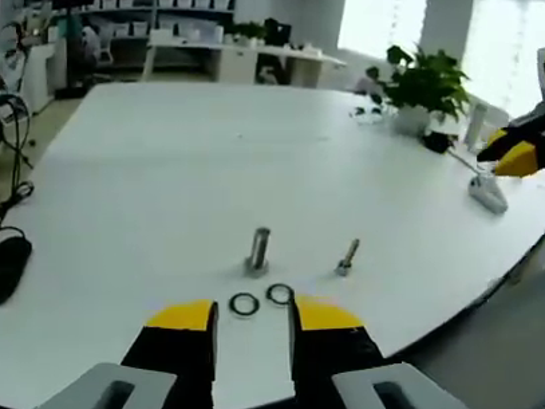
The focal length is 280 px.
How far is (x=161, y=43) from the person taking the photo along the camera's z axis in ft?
7.910

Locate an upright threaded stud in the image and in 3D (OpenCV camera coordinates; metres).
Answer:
(259, 248), at (-0.016, 0.053, 0.340)

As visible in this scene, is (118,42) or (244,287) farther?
(118,42)

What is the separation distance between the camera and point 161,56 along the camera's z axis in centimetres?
423.8

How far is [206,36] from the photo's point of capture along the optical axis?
2.914 m

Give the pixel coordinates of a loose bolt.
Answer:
(347, 256)

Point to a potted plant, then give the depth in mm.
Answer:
[423,85], 865 mm

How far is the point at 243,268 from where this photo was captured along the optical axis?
0.365 m

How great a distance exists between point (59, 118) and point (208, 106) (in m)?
2.690

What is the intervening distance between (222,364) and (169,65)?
516.2 centimetres

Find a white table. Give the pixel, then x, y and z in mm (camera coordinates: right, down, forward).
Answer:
(150,184), at (-217, -33, 475)

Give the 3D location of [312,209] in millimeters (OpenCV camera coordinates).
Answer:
(71, 10, 500)

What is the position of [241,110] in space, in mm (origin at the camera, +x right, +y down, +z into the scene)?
(-97, -302, 881)

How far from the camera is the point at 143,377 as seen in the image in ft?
0.197

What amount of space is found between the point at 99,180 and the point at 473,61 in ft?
10.114

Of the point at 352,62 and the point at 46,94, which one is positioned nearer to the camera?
the point at 46,94

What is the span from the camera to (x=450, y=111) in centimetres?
90.1

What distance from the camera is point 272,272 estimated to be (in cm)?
36.8

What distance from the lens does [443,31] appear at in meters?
2.234

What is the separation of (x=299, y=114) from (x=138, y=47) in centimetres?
466.9

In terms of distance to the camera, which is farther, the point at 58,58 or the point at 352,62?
the point at 352,62
